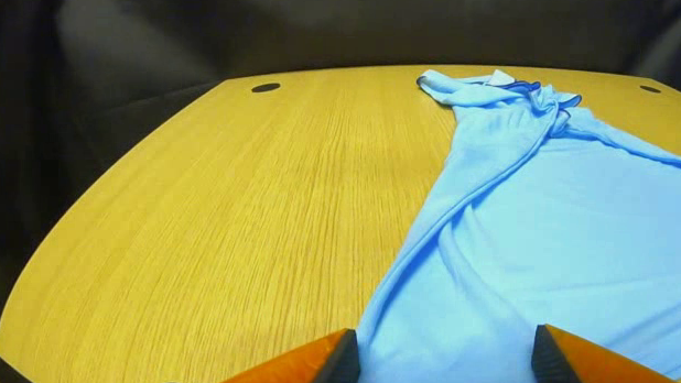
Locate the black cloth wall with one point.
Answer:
[358,10]

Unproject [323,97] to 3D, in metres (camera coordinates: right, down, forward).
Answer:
(-0.032, -0.161, 0.525)

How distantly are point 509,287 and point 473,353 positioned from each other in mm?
54

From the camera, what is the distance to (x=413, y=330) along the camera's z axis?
16.4cm

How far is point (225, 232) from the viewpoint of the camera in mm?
258

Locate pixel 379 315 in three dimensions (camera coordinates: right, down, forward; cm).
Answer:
(1.7, 7.3, 17.3)

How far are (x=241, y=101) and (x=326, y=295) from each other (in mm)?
464

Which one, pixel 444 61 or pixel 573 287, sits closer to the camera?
pixel 573 287

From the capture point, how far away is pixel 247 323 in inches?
7.21

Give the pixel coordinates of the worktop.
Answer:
(226, 197)

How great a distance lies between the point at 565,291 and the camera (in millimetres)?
163

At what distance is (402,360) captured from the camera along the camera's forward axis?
0.490 ft

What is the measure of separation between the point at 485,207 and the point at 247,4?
0.67 m

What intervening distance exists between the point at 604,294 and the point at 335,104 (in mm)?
429

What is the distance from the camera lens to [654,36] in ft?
1.79

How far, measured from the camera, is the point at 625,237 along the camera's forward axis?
0.19 metres

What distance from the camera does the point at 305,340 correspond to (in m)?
0.17

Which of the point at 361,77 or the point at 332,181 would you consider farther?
the point at 361,77

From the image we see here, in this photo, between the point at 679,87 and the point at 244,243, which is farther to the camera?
the point at 679,87

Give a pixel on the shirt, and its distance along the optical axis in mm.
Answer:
(557, 241), 198 mm
